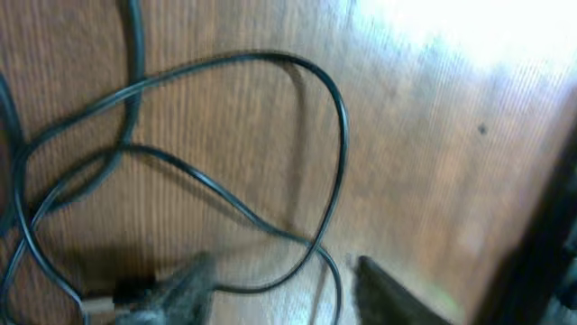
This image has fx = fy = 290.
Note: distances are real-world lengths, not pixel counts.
Input: distance from the spot at (417, 201) to the spot at (19, 244)? Use a full sentence.
Output: The spot at (19, 244) lies at a distance from the spot at (417, 201) of about 0.195 m.
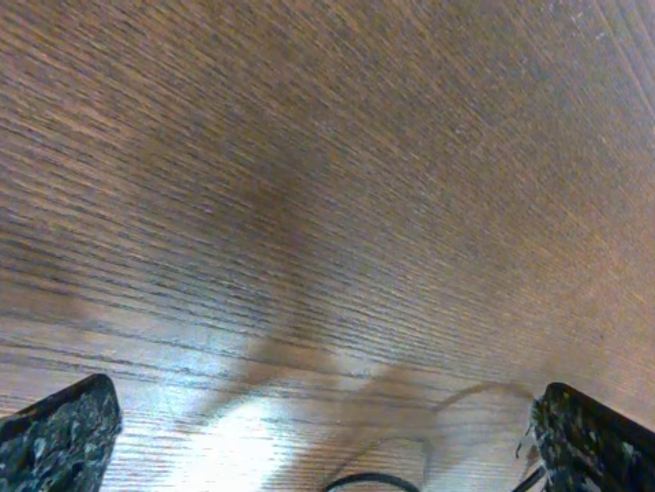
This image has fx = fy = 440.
Input: distance from the spot at (564, 368) to the spot at (143, 416)? Use a full sentence.
Output: The spot at (143, 416) lies at a distance from the spot at (564, 368) of about 0.208 m.
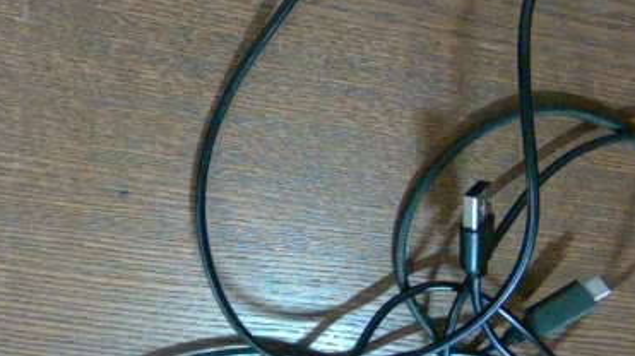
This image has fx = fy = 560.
Input: distance from the spot at (237, 197) to the spot at (492, 38)? Use a full sentence.
Output: The spot at (492, 38) lies at a distance from the spot at (237, 197) of about 0.104 m.
